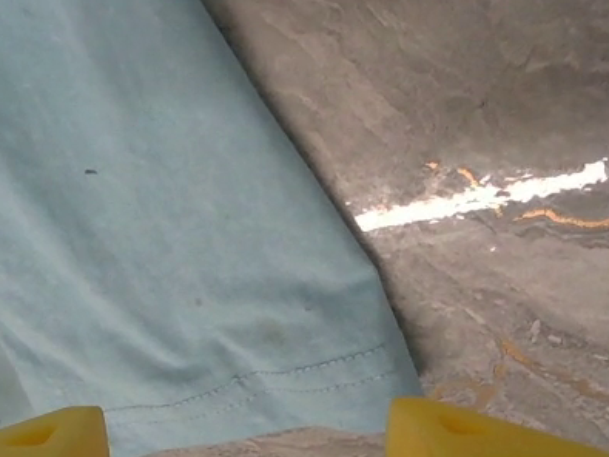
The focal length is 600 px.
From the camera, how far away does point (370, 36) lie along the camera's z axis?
126 mm

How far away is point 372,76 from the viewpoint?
13.1cm

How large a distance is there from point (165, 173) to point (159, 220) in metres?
0.015

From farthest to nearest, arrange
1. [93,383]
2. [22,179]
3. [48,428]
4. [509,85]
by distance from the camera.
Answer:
[93,383], [22,179], [509,85], [48,428]

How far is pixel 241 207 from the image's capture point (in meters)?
0.157

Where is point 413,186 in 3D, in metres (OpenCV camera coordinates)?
(0.025, -0.010, 0.141)

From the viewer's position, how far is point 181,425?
207mm

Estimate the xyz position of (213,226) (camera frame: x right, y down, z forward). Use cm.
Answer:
(-2.5, -0.1, 16.2)

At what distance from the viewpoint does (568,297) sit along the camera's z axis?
144 mm

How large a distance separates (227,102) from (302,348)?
0.243 feet

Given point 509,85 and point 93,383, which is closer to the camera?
point 509,85

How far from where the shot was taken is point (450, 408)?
0.293 feet

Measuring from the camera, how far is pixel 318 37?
0.129m

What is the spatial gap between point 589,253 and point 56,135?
0.450 ft

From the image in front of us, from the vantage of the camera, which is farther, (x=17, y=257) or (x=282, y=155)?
(x=17, y=257)

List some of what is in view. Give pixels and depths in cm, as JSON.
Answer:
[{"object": "t-shirt", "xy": [53, 139], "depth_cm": 16.3}]

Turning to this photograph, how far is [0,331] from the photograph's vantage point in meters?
0.209

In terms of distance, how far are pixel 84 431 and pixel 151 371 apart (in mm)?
117
